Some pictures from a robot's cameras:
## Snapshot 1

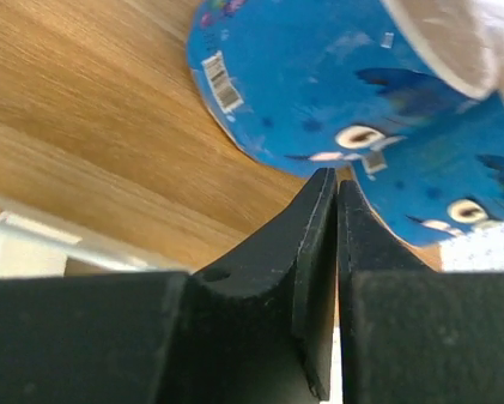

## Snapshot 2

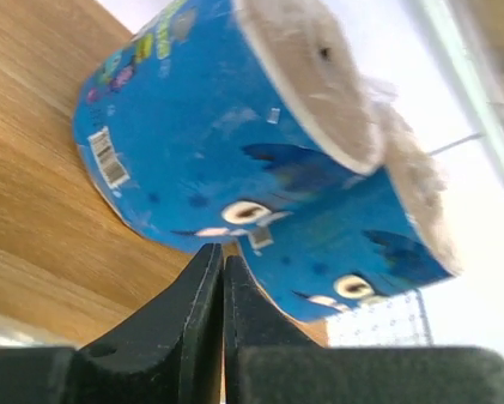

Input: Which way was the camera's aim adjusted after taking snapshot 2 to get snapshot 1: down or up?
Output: Down.
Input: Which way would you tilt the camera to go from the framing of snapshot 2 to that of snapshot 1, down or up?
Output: Down.
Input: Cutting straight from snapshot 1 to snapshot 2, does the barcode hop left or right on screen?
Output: Left.
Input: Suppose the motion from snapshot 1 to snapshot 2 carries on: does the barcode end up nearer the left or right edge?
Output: Left.
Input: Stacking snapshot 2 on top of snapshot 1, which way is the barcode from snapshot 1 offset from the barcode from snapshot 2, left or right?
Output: Right.
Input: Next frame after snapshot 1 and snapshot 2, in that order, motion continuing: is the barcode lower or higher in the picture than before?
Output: Lower.
